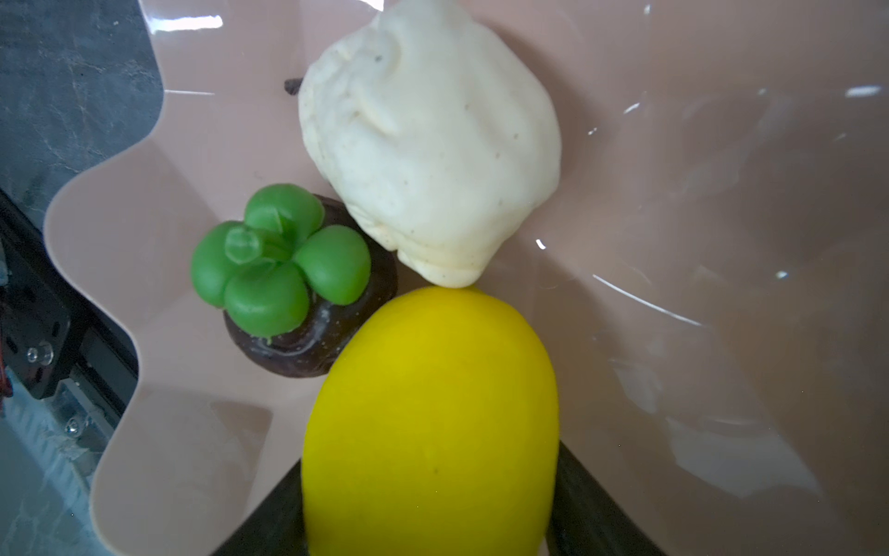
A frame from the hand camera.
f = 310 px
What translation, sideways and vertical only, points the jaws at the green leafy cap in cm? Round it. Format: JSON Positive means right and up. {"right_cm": -4, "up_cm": 5}
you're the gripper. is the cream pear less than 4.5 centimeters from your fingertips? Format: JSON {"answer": false}
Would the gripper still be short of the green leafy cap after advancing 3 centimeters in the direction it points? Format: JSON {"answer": false}
